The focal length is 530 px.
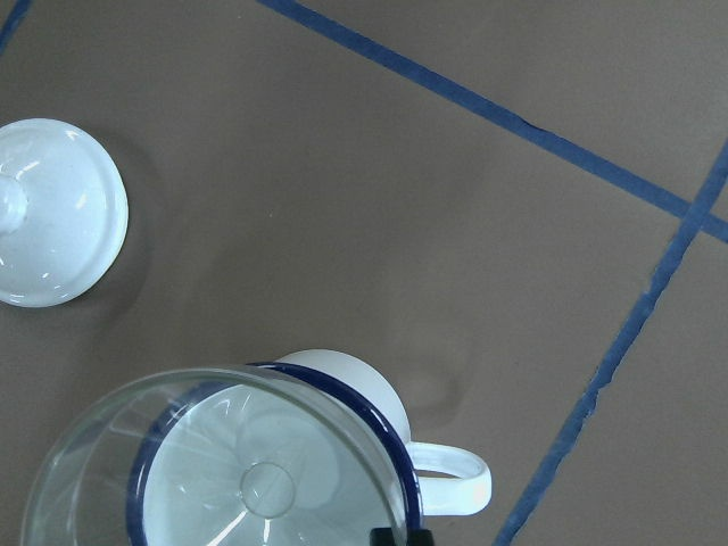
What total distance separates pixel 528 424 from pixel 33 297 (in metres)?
0.28

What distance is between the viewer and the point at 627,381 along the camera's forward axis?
0.27 meters

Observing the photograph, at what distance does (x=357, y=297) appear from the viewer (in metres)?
0.29

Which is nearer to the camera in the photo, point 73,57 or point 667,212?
point 667,212

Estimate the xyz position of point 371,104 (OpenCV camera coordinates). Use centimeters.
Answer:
(0.4, -9.4, 29.0)

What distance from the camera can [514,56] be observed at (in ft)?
0.92

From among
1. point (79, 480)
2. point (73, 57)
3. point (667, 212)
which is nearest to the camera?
point (79, 480)

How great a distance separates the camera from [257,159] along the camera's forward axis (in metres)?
0.30

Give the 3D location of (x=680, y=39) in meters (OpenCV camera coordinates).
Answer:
(0.164, -0.123, 0.272)

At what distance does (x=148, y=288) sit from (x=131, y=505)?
0.447 ft

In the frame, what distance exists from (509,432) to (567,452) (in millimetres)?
31

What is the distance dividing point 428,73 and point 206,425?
210mm

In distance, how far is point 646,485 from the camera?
0.886ft

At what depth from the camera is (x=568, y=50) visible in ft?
0.91

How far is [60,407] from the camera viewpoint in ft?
1.00

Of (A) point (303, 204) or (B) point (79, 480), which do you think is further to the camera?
(A) point (303, 204)

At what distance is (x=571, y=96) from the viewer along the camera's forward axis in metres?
0.28

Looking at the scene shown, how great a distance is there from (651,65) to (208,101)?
23.9 centimetres

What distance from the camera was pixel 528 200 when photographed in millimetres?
279

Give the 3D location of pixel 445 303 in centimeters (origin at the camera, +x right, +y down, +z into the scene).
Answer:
(4.4, 1.5, 28.3)

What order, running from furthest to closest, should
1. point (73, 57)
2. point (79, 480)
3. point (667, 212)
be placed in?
point (73, 57) > point (667, 212) > point (79, 480)

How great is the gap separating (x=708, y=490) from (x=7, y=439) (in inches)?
15.20

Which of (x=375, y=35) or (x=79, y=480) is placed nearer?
(x=79, y=480)
